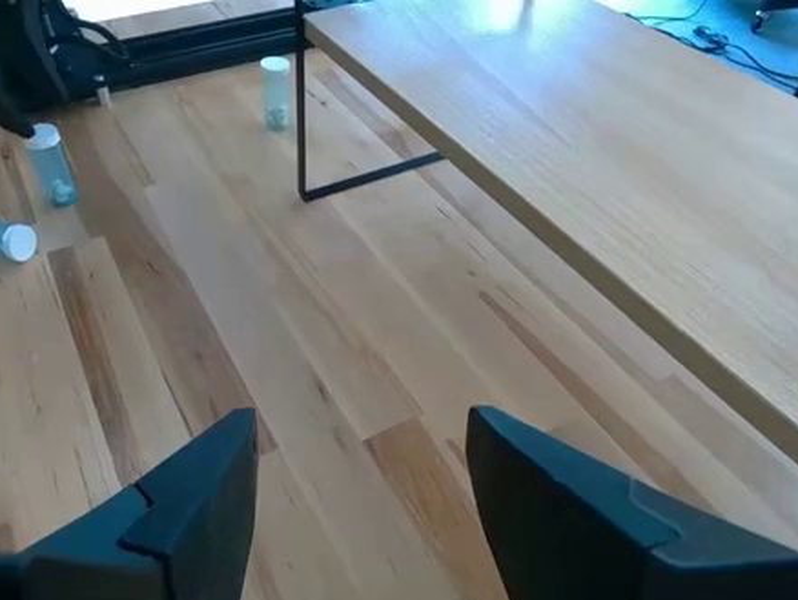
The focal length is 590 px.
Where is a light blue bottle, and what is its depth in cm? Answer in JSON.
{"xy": [46, 154], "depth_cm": 44.5}
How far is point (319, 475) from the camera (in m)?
0.330
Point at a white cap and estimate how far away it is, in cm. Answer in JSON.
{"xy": [19, 239], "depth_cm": 43.3}
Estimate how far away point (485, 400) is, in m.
0.365
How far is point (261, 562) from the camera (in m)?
0.297
